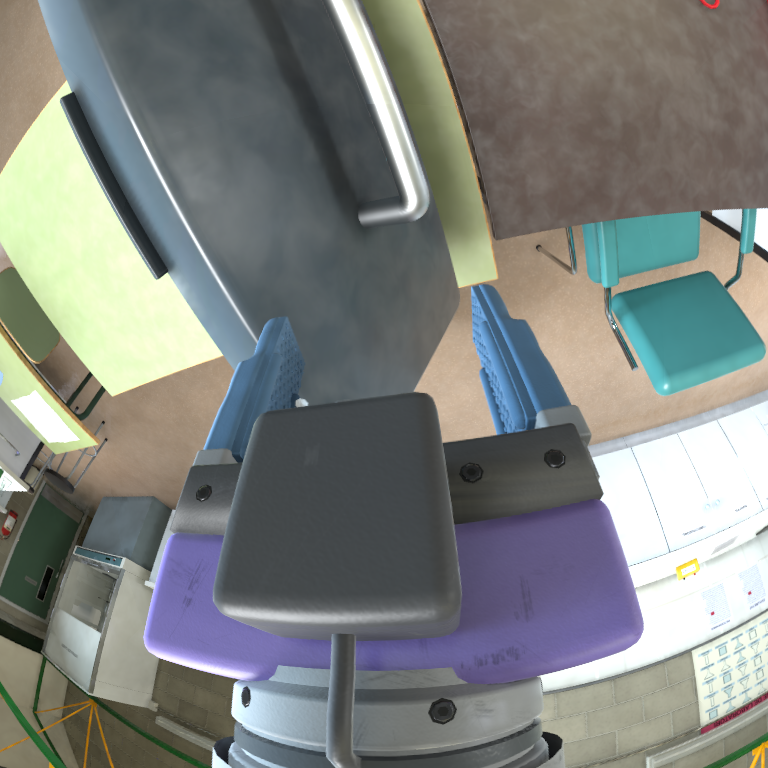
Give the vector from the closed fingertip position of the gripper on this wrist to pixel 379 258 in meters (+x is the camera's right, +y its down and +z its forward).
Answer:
(-0.003, -0.086, 0.149)

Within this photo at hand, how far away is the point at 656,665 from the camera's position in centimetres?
133.4

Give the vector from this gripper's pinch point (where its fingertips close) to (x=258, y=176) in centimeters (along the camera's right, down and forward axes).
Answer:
(-7.7, -10.3, 3.0)

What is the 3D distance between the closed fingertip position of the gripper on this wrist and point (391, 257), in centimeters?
19.0

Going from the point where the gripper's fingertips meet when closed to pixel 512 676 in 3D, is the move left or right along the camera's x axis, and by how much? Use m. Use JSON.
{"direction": "right", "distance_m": 0.020}

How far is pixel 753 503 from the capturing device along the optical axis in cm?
130.8

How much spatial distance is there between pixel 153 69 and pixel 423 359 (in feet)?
1.189

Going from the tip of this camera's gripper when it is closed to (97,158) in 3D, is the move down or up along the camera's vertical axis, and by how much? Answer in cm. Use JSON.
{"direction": "up", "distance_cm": 11.0}

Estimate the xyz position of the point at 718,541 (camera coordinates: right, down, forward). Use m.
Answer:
(2.012, 0.947, 1.318)

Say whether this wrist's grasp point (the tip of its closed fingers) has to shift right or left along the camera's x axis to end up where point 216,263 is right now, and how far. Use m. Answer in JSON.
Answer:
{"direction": "left", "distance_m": 0.092}

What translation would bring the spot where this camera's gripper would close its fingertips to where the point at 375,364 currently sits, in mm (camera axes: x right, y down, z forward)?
(-7, 8, 161)

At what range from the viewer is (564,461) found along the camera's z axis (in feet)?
0.213

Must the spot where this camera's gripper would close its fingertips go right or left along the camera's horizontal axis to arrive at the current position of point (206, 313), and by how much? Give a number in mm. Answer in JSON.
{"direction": "left", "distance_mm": 116}

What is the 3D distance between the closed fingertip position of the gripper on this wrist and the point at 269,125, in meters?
0.164

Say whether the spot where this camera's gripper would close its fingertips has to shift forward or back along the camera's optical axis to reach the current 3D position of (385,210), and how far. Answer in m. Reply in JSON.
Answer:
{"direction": "forward", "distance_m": 0.103}

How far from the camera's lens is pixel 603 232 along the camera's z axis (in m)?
0.623

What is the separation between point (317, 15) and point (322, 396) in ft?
1.094

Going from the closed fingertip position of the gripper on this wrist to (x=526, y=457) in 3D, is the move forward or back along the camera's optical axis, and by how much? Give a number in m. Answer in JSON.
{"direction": "back", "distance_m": 0.088}

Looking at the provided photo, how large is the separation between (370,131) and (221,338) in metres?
0.227

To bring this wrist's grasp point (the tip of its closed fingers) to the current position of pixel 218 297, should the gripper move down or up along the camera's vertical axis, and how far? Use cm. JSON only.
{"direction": "up", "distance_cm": 2.6}
